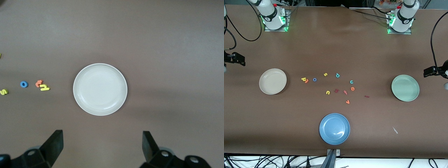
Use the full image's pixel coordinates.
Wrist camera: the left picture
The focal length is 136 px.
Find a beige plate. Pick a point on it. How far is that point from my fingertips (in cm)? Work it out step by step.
Where the fingertips would meet: at (103, 133), depth: about 16.4 cm
Beige plate: at (100, 89), depth: about 51.5 cm
Forward = object depth - fingertip depth = 51.5 - 16.4 = 35.1 cm
Right of the fingertips: about -3.7 cm
Down from the fingertips: about -4.3 cm
Total distance = sqrt(forward^2 + right^2 + down^2) = sqrt(35.1^2 + (-3.7)^2 + (-4.3)^2) = 35.6 cm
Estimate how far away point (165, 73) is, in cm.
50.6
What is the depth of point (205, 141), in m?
0.560
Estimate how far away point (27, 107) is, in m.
0.541
